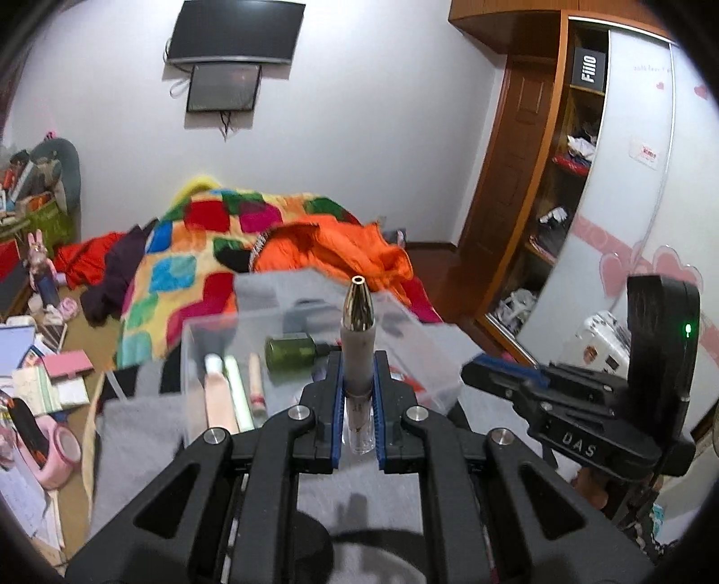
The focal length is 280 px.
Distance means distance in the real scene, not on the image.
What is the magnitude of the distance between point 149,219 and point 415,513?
1.92m

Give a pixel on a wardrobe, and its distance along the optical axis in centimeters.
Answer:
(562,202), 124.4 centimeters

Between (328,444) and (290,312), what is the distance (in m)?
0.25

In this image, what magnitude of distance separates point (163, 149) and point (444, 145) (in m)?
2.04

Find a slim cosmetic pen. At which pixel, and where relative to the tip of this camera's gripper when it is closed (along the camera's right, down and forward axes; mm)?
(357,342), offset (0, -17, -39)

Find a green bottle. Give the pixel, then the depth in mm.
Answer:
(290, 353), 291 mm

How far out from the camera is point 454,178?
220.8 centimetres

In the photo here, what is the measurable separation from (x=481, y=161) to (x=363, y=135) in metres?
1.17

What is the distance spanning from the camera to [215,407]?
23.9 cm

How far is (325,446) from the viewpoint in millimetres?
69

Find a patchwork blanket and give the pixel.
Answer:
[180, 270]

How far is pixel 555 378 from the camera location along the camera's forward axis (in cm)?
15.6

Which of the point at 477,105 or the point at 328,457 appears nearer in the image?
the point at 328,457

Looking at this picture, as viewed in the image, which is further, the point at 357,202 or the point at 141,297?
the point at 357,202

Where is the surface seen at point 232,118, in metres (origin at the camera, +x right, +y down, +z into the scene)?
(-0.742, -1.001, 1.257)

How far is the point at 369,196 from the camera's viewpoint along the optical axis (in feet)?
6.54

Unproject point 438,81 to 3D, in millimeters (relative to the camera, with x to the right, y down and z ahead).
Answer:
(594, -1575, 1591)

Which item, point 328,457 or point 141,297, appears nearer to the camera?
point 328,457

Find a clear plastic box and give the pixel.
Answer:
(216,333)

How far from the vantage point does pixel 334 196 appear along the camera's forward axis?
73.87 inches

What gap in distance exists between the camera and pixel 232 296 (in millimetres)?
494

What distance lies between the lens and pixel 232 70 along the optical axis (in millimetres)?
1020
